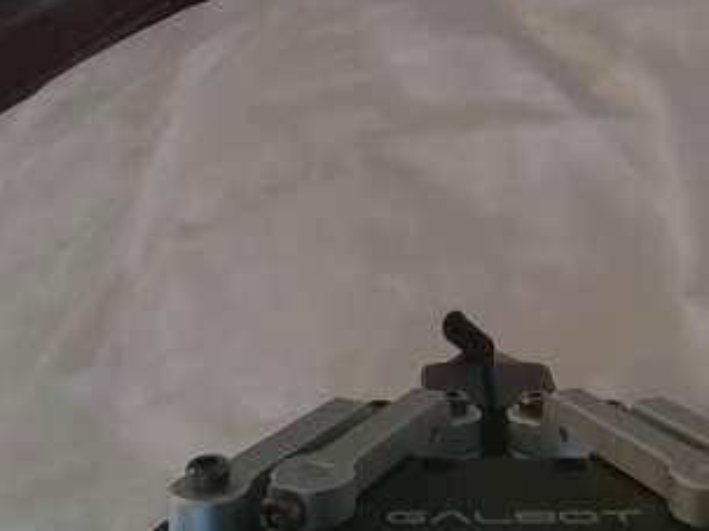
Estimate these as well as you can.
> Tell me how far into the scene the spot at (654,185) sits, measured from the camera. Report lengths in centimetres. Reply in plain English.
The spot at (654,185) is at a depth of 34.3 centimetres.
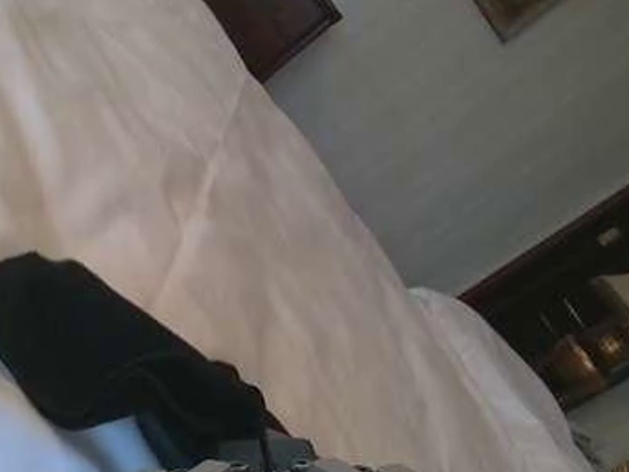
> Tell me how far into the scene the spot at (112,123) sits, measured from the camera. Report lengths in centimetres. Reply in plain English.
The spot at (112,123) is at a depth of 49.1 centimetres.
